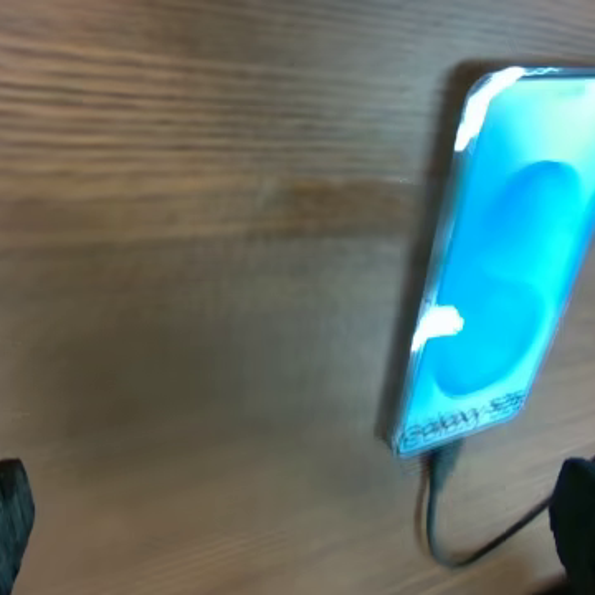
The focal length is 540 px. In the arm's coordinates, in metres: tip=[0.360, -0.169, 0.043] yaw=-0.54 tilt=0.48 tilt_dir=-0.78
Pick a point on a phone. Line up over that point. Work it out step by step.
Phone: at (549, 123)
Where the gripper would land: (189, 317)
Error right in the picture ≈ 0.108 m
Error up in the picture ≈ 0.041 m
Picture right, in the arm's axes = (cos(yaw), sin(yaw)) = (cos(-0.54), sin(-0.54)) = (0.858, -0.514)
Picture up, in the arm's axes = (-sin(yaw), cos(yaw)) = (0.514, 0.858)
Move = error right * picture right + error up * picture up = 0.108 * (0.858, -0.514) + 0.041 * (0.514, 0.858) = (0.114, -0.020) m
Goal = tip + move = (0.360, -0.169) + (0.114, -0.020) = (0.474, -0.189) m
Length of the move = sqrt(0.114^2 + (-0.020)^2) = 0.116 m
Already lined up (within 0.02 m)? 0.116 >= 0.02, so no
